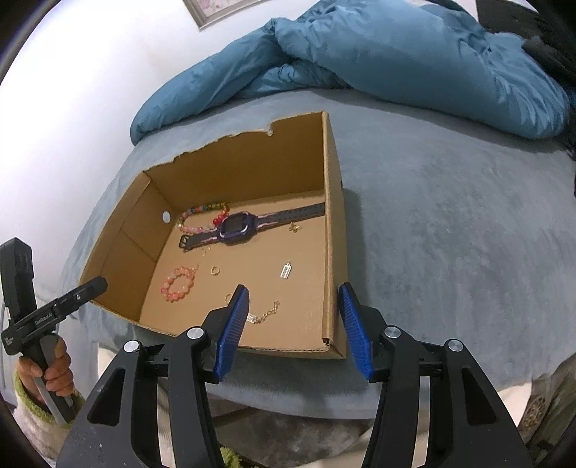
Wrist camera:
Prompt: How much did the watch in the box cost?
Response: I can't tell what the watch cost from a photo.

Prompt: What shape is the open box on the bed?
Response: The box is rectangular.

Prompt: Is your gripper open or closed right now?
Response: My gripper is open, with a gap between its two fingers.

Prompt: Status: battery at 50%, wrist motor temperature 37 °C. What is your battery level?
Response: My battery is at 50%.

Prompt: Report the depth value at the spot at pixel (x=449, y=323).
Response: About 150 mm

